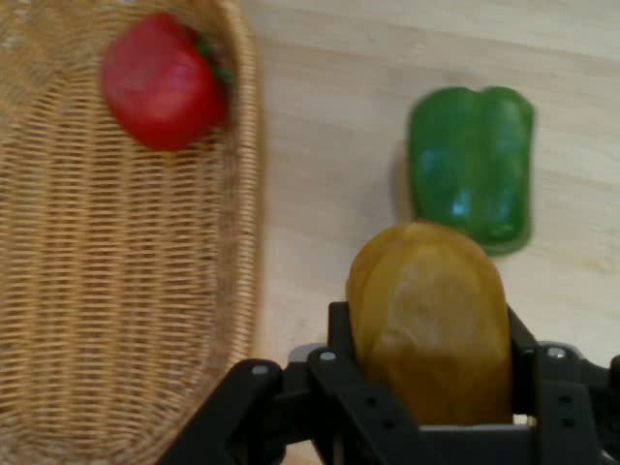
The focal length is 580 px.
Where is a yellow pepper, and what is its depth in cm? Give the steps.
Pixel: (430, 325)
Edges: (352, 329), (508, 319)
Size in the image = √((508 - 352)² + (329 - 319)²) = 156 px
Real size ≈ 4.0 cm
Depth = focal length × real size / size in the image = 580 × 4.0 / 156 = 14.9 cm
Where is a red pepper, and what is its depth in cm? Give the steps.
Pixel: (161, 82)
Edges: (112, 115), (208, 56)
Size in the image = √((208 - 112)² + (115 - 56)²) = 113 px
Real size ≈ 6.3 cm
Depth = focal length × real size / size in the image = 580 × 6.3 / 113 = 32.3 cm
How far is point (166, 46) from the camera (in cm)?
32.1
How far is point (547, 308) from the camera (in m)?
0.308
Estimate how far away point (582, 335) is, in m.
0.301
